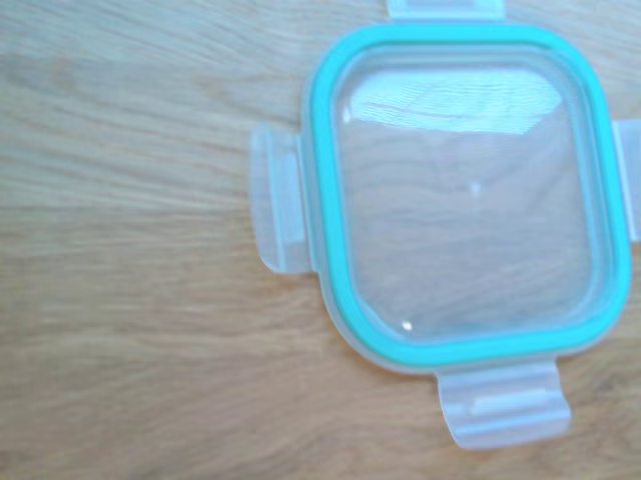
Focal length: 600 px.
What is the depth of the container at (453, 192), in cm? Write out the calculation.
Physical span ≈ 15.6 cm
Edges: (321, 64), (606, 331)
Apparent span = √((606 - 321)² + (331 - 64)²) = 391 px
Distance from the camera = focal length · physical span / apparent span = 600 · 15.6 / 391 = 23.9 cm
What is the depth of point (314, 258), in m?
0.223
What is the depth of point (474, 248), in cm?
23.9
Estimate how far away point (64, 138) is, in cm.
20.8
